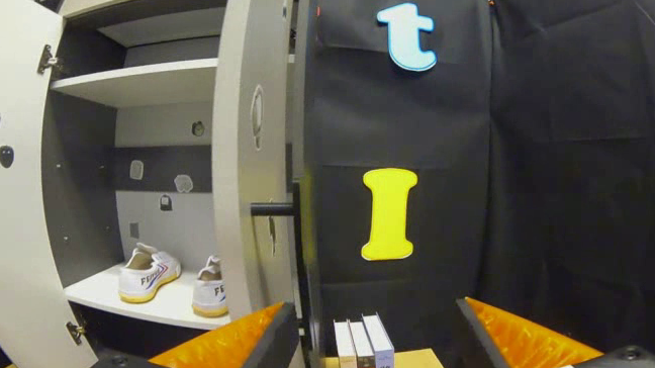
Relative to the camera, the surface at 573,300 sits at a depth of 619 mm.
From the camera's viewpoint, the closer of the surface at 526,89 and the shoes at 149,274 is the shoes at 149,274.
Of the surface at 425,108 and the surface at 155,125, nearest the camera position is the surface at 155,125.
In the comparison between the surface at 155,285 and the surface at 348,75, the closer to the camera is the surface at 155,285.
